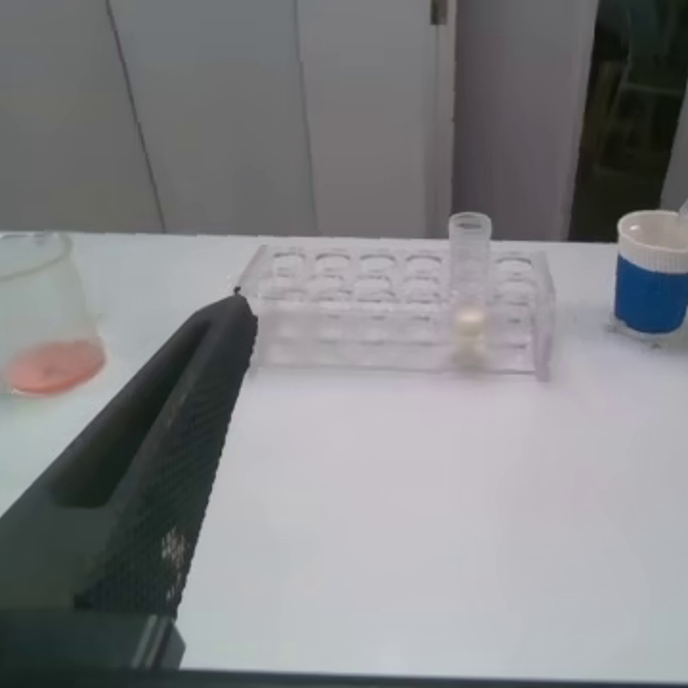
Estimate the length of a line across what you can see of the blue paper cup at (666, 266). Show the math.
Real size ≈ 10.2 cm
Edge pixels: (663, 334), (669, 213)
Apparent size = √((669 − 663)² + (334 − 213)²) = 121 px
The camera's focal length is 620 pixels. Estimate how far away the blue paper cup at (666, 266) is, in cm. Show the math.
Distance = focal length × real size ÷ apparent size = 620 × 10.2 ÷ 121 = 52.3 cm
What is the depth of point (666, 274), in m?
0.48
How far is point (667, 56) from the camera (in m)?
2.85
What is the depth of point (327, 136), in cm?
134.1
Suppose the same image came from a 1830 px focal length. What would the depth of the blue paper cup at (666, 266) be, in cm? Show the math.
Distance = focal length × real size ÷ apparent size = 1830 × 10.2 ÷ 121 = 154.3 cm
